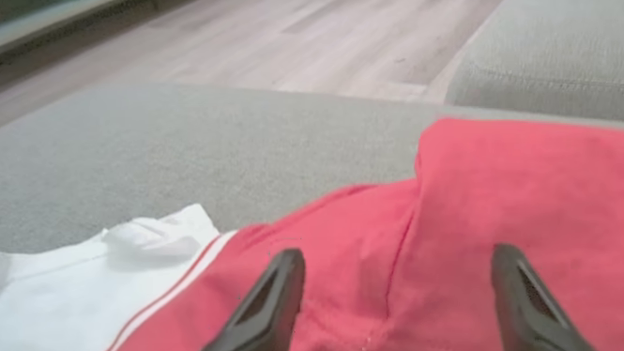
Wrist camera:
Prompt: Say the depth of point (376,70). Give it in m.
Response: 1.364 m.

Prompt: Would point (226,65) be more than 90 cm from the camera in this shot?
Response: Yes.

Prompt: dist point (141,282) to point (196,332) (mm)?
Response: 73 mm.

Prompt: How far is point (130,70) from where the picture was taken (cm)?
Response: 176.9 cm.

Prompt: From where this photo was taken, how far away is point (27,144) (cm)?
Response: 44.2 cm.

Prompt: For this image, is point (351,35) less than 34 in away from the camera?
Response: No.

